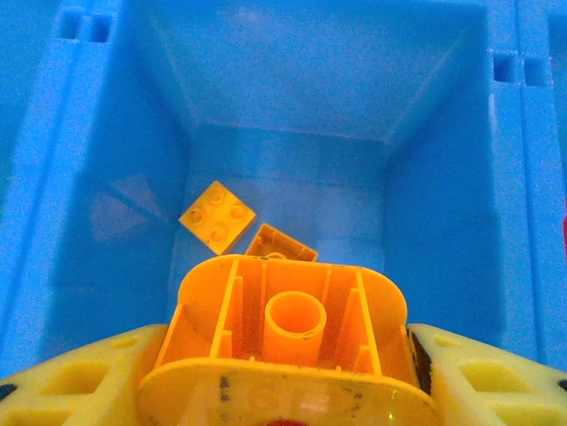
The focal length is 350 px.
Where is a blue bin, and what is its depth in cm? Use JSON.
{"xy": [361, 122], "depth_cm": 20.4}
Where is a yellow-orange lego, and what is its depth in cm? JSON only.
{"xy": [217, 217], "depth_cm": 19.8}
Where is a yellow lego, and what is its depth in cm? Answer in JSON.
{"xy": [270, 243], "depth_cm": 17.9}
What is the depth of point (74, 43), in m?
0.117
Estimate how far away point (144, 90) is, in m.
0.149
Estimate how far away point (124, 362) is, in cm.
7.1
